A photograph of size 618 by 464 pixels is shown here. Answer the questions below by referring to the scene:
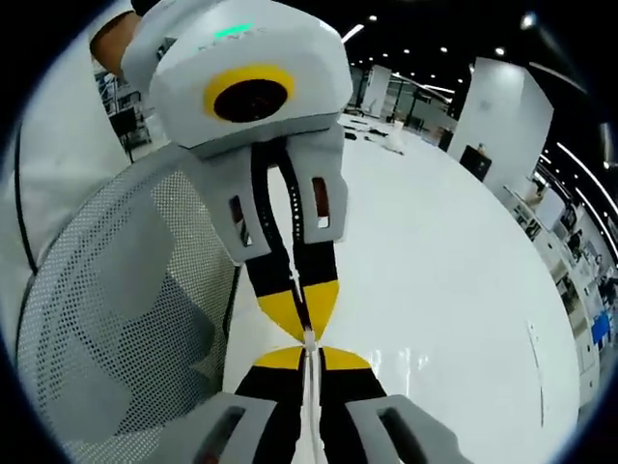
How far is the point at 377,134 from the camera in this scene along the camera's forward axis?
0.902 m

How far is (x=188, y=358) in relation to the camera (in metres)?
0.153

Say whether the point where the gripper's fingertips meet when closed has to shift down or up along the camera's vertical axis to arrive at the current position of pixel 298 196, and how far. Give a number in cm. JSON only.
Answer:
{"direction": "up", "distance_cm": 8.1}

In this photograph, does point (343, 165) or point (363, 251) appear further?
point (343, 165)

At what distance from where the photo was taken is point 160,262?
6.52 inches

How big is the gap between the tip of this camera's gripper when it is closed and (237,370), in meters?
0.111

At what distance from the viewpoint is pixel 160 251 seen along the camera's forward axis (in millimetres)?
169

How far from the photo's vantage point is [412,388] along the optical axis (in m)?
0.166

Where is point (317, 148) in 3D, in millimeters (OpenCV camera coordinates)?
(3, -49, 94)

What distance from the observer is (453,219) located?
0.436 meters

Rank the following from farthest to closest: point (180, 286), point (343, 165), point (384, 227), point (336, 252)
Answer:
point (343, 165)
point (384, 227)
point (336, 252)
point (180, 286)

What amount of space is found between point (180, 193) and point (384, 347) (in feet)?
0.979

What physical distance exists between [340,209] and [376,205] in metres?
0.324

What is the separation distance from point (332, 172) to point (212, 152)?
6.1 cm

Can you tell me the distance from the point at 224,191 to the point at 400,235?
12.74 inches

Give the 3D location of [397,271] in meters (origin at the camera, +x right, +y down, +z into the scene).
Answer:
(0.130, 0.037, 0.284)

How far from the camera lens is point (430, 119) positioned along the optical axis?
3.769 meters

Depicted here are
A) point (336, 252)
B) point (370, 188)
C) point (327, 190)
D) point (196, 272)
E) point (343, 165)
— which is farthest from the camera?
point (343, 165)

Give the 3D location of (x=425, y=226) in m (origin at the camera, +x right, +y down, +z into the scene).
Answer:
(0.244, -0.042, 0.382)

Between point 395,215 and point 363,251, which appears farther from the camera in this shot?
point 395,215

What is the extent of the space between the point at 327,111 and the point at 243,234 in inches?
2.92

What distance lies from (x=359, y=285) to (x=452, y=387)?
0.196 metres

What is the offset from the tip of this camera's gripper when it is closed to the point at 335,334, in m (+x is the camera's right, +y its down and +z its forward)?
(0.016, 0.041, 0.079)

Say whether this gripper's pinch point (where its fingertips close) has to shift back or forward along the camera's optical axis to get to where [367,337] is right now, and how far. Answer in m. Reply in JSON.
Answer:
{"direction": "forward", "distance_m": 0.080}

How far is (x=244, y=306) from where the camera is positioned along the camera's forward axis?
0.212 meters

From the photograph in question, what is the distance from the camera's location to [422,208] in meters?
0.434

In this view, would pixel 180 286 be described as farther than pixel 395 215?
No
